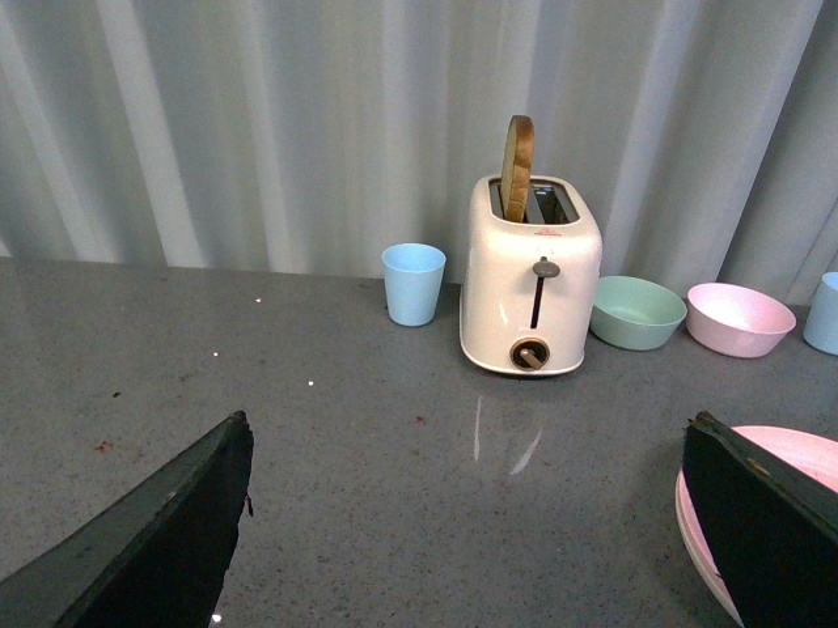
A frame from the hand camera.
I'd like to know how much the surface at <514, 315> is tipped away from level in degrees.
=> 89
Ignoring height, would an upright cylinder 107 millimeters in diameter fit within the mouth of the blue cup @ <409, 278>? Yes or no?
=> No.
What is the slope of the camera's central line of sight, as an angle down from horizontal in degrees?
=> 30
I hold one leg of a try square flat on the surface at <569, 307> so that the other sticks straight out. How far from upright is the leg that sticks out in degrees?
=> 90
